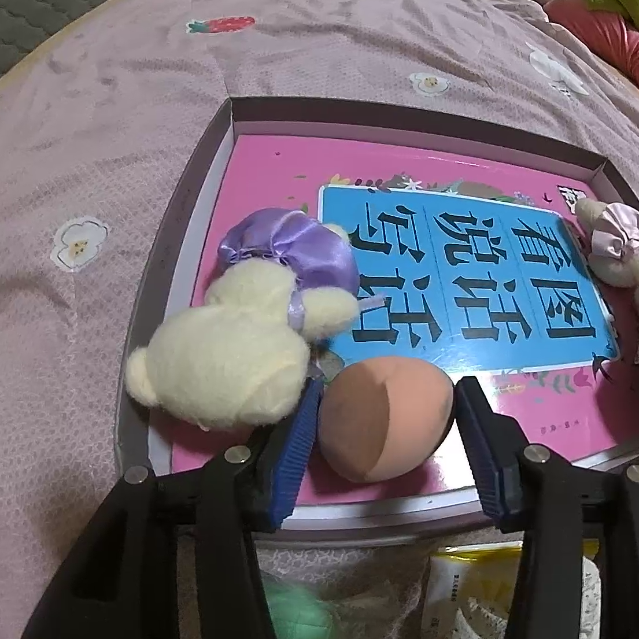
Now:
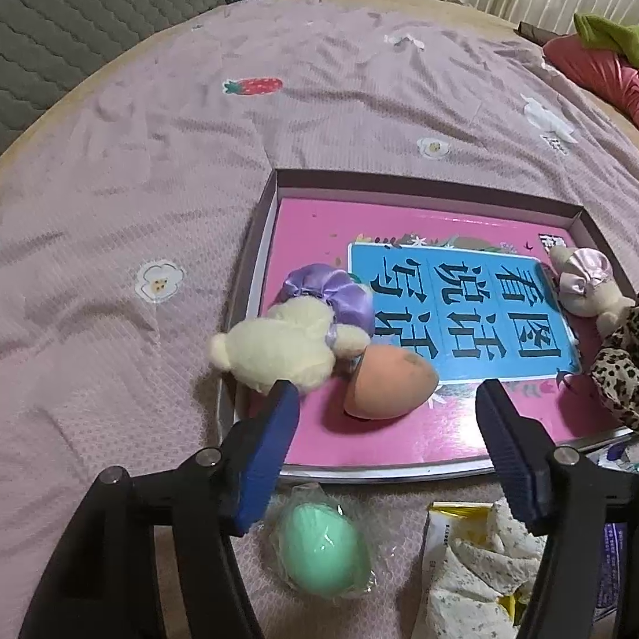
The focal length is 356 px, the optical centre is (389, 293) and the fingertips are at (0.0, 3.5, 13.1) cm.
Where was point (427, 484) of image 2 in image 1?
[432, 526]
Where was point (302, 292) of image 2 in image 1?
[245, 255]
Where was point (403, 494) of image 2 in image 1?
[399, 540]
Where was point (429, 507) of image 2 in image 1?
[432, 552]
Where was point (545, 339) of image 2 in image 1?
[576, 314]
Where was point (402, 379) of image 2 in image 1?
[394, 385]
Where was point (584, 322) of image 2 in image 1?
[619, 293]
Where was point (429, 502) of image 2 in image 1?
[432, 548]
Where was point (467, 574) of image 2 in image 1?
out of view
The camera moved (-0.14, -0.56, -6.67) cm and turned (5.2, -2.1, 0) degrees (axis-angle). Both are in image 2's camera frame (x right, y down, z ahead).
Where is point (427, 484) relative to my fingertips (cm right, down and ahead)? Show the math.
Same point in image 1: (432, 526)
Lens distortion: too large to triangulate
Depth by eye ~ 16.7 cm
Right of the camera ~ 1.9 cm
Down from the camera ~ 10.0 cm
Offset = (right, down, depth) - fingertips = (1.9, 10.0, 16.7) - (0.0, 3.5, 13.1) = (1.9, 6.5, 3.6) cm
Between the fingers? no
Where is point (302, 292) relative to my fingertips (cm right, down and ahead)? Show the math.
Same point in image 1: (245, 255)
Lens distortion: too large to triangulate
Depth by eye ~ 19.1 cm
Right of the camera = (x - centre x) * depth / focal length = (302 - 389) * 19.1 / 356 = -4.7 cm
Down from the camera = (y - centre y) * depth / focal length = (292 - 293) * 19.1 / 356 = -0.1 cm
Offset = (right, down, depth) - fingertips = (-4.7, -0.1, 19.1) - (0.0, 3.5, 13.1) = (-4.7, -3.6, 6.0) cm
Between the fingers? no
